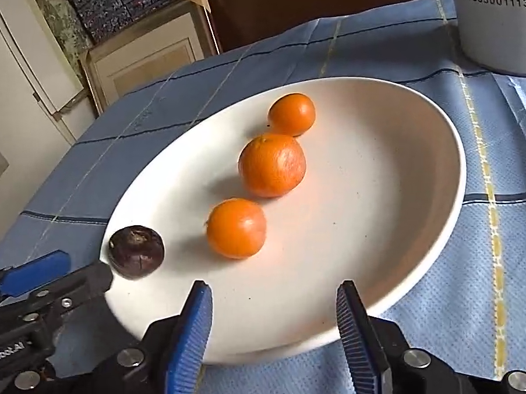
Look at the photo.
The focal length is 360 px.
(1) Is the orange at (271, 164) over 29mm wide?
Solution: yes
(2) Find the orange at (271, 164) in the image. Is the white plate at (371, 214) to the right or left of it?
Solution: right
